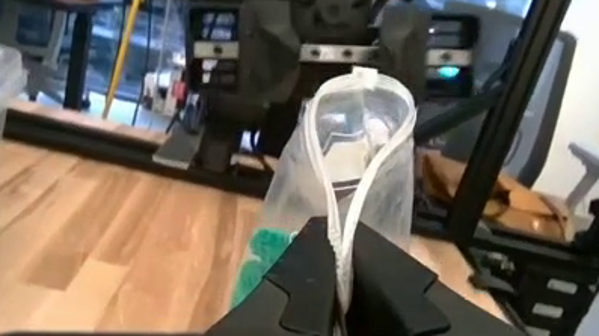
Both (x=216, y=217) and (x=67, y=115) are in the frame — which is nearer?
(x=216, y=217)

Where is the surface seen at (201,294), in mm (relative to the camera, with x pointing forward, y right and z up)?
(479, -97, -124)

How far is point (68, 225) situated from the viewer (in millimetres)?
527

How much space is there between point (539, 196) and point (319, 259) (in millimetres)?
1819

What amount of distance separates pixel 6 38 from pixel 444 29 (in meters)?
3.303

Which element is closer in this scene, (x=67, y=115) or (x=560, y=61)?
(x=67, y=115)

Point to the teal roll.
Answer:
[255,277]

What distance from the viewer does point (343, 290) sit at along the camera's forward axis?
87mm

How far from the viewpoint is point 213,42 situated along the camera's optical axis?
29.5cm

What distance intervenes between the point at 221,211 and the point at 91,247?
0.202 m

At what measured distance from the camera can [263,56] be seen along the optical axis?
0.278m

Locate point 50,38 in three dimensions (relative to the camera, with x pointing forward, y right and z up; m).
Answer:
(2.871, -1.518, 0.791)

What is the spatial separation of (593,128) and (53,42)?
139.72 inches

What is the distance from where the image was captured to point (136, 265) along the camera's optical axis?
494 mm

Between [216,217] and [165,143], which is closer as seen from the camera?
[216,217]

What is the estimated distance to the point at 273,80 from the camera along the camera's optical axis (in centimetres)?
27.9

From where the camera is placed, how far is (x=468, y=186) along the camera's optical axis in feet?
2.516

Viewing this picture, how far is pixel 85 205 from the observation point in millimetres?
576
